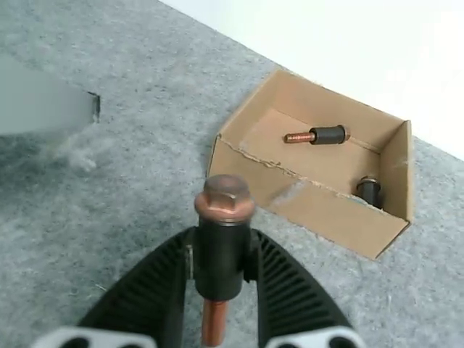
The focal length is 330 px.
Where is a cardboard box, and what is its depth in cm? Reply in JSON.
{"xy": [303, 181], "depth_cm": 23.3}
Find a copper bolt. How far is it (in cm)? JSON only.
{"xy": [214, 309], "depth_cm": 12.5}
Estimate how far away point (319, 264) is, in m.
0.241
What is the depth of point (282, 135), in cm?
34.4
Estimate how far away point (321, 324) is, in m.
0.080
